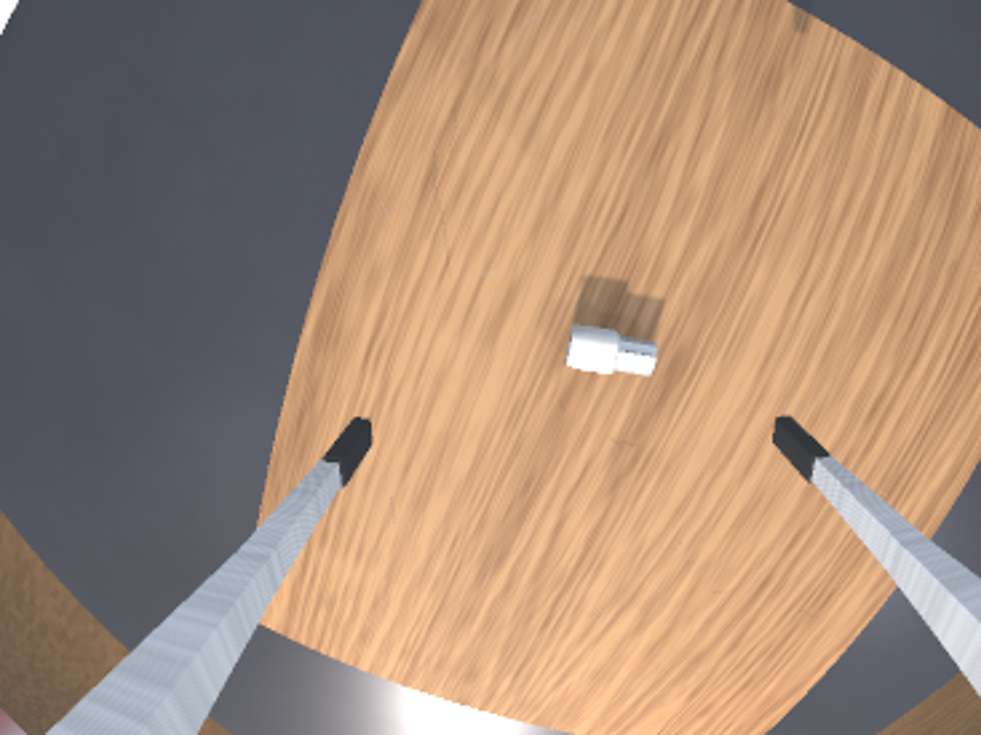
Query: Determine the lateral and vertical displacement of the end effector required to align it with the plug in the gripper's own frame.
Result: Right 16 mm, up 5 mm.
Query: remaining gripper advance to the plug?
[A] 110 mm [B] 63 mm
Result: [B] 63 mm
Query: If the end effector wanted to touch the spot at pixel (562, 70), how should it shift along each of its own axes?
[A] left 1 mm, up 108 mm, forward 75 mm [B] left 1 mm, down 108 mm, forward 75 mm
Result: [A] left 1 mm, up 108 mm, forward 75 mm
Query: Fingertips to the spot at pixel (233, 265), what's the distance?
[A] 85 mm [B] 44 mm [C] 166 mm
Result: [C] 166 mm
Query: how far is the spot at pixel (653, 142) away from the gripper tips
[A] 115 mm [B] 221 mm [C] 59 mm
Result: [A] 115 mm
